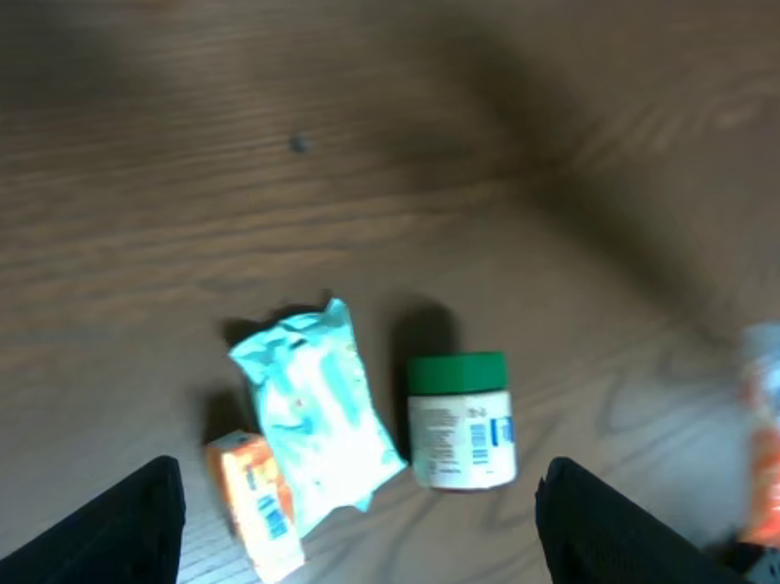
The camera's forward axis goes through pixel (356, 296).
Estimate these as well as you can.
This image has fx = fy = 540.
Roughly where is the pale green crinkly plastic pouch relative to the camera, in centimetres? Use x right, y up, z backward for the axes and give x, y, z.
(-3.5, -4.0, -33.0)
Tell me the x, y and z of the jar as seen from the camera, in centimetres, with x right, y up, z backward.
(6.4, -8.5, -33.0)
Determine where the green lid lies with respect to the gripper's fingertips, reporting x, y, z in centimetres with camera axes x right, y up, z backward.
(6.8, -1.3, -23.8)
